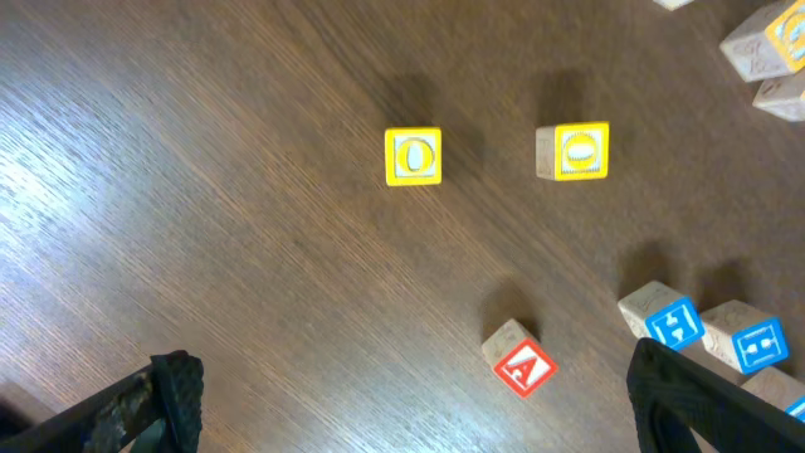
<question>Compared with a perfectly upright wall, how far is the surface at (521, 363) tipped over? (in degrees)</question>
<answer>Around 88°.</answer>
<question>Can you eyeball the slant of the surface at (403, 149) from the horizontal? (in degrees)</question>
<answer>Around 4°.</answer>
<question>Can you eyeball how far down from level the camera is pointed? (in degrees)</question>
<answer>Around 79°.</answer>
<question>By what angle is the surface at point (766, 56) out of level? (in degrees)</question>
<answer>Around 90°.</answer>
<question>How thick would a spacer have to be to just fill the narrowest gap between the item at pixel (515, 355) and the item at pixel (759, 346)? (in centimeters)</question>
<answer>Around 11.0 cm.</answer>
